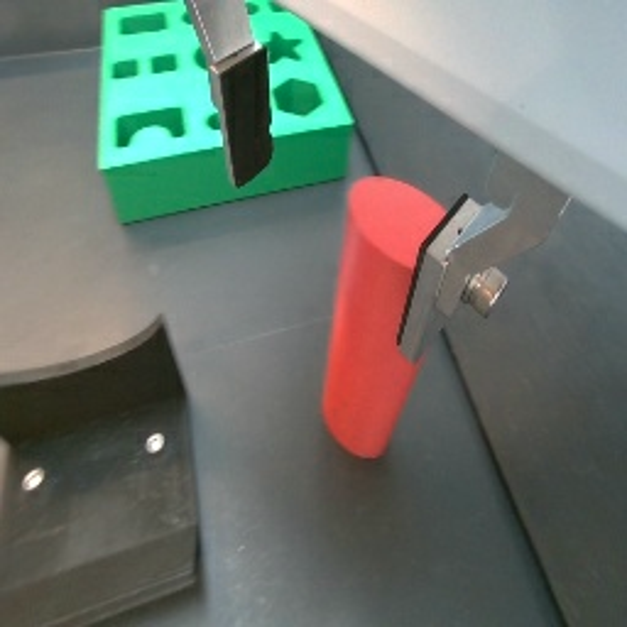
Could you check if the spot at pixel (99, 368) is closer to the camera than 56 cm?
yes
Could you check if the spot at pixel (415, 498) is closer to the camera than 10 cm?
no
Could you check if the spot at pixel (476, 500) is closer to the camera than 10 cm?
no
